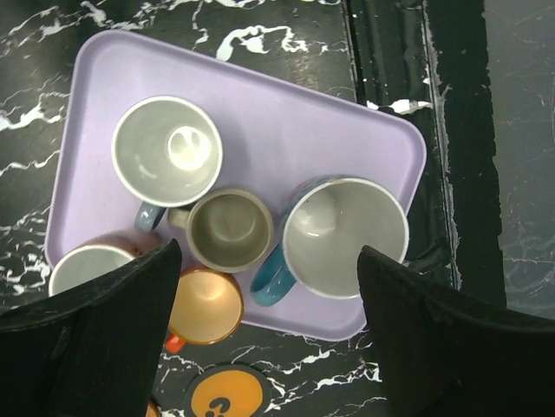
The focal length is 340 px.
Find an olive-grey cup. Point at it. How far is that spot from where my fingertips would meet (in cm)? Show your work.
Where the fingertips would meet: pixel (266, 254), depth ~ 14.9 cm
Olive-grey cup: pixel (230, 230), depth ~ 30.7 cm
Ahead = object depth - fingertip depth = 30.7 - 14.9 = 15.8 cm
Right of the fingertips ~ -3.5 cm
Down from the fingertips ~ -0.1 cm
Distance = sqrt(ahead**2 + right**2 + down**2) = sqrt(15.8**2 + (-3.5)**2 + (-0.1)**2) = 16.2 cm
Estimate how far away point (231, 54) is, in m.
0.288
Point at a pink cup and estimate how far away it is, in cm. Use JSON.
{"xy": [87, 267], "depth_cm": 22.8}
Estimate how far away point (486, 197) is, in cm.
33.4
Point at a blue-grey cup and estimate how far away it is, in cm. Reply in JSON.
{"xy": [346, 237], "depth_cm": 29.4}
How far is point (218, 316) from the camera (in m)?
0.276
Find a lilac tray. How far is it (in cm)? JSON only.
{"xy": [260, 96], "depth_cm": 29.5}
